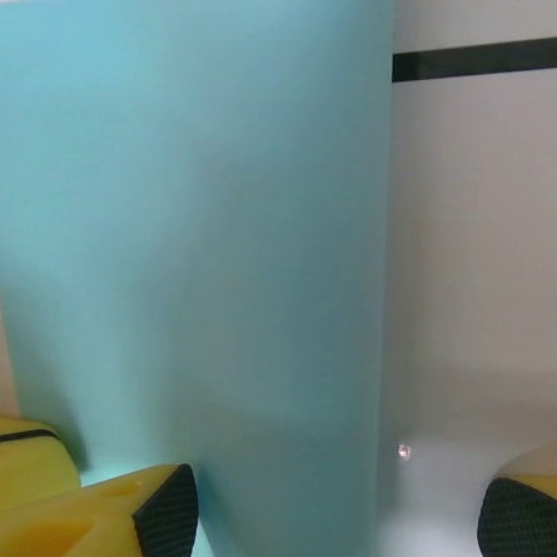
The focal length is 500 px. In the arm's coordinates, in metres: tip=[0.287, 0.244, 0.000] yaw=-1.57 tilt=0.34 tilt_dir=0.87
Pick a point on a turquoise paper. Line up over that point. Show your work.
Turquoise paper: pixel (182, 165)
Going straight down, the gripper lands at: (352, 488)
Offset right in the image ≈ -0.024 m
Offset up in the image ≈ 0.059 m
Image right, in the arm's axes = (cos(yaw), sin(yaw)) = (cos(-1.57), sin(-1.57)) = (0.001, -1.000)
Image up, in the arm's axes = (-sin(yaw), cos(yaw)) = (1.000, 0.001)
Move = offset right × image right + offset up × image up = -0.024 × (0.001, -1.000) + 0.059 × (1.000, 0.001) = (0.059, 0.024) m
Goal = tip + move = (0.287, 0.244) + (0.059, 0.024) = (0.346, 0.268) m
Distance to move = √(0.059² + 0.024²) = 0.064 m
Lined up to begin with (within 0.02 m)? 0.064 ≥ 0.02, so no
